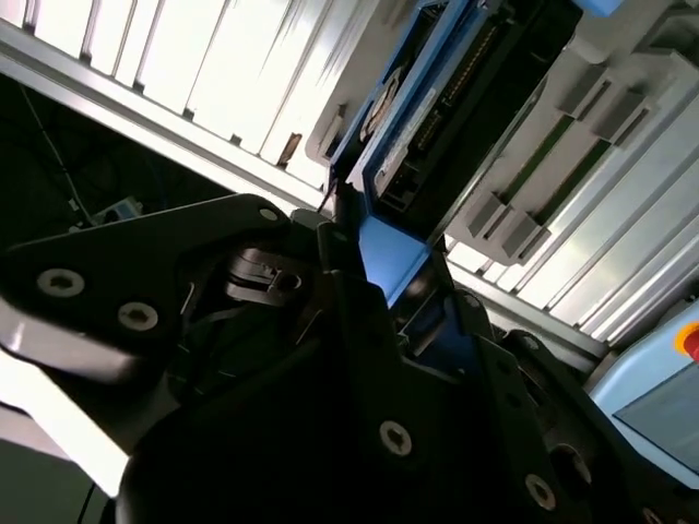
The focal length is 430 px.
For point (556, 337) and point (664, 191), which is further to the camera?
point (556, 337)

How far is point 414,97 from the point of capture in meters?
0.136

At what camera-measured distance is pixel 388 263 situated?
0.132 m

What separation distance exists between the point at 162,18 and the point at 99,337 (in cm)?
31.0

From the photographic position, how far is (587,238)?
0.372 m

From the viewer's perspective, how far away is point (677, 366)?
389 millimetres

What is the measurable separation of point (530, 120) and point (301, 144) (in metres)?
0.173

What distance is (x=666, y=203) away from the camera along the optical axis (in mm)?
357

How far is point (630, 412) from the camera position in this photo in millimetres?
421

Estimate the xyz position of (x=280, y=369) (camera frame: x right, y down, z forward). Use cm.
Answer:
(-1.2, 1.9, 7.6)

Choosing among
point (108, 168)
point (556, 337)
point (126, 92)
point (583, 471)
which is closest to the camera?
point (583, 471)

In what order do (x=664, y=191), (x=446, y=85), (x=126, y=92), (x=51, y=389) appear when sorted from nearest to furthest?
1. (x=51, y=389)
2. (x=446, y=85)
3. (x=126, y=92)
4. (x=664, y=191)

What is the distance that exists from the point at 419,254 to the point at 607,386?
0.374 meters

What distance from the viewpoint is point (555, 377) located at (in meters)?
0.108

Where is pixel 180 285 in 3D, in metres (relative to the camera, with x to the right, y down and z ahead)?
(-0.031, 0.005, 0.079)

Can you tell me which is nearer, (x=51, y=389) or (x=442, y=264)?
(x=51, y=389)

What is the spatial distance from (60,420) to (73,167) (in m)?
1.366

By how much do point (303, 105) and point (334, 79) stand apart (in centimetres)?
3.0

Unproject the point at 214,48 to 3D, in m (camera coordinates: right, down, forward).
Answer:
(-0.095, -0.150, 0.305)

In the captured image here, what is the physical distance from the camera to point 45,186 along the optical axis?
3.983 ft

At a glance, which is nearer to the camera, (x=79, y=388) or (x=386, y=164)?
(x=79, y=388)

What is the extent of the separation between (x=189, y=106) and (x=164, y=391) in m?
0.305

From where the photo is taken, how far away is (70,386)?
2.46 inches
